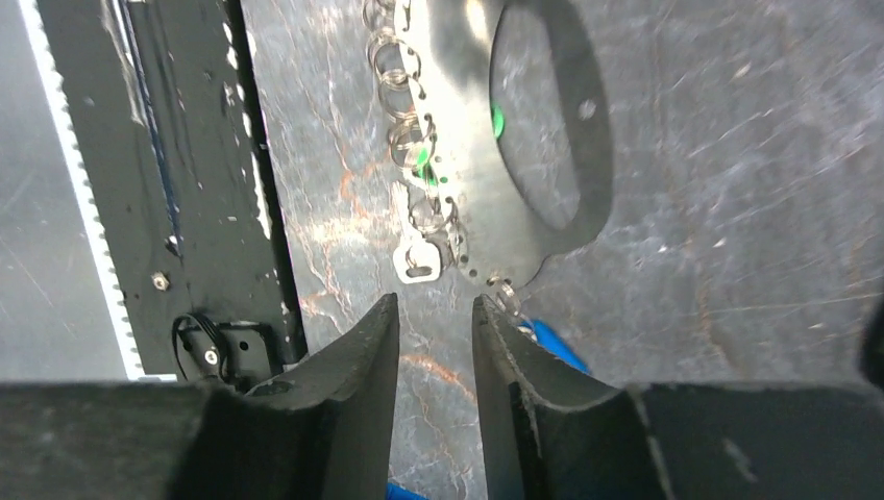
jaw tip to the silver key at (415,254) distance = 0.088 metres
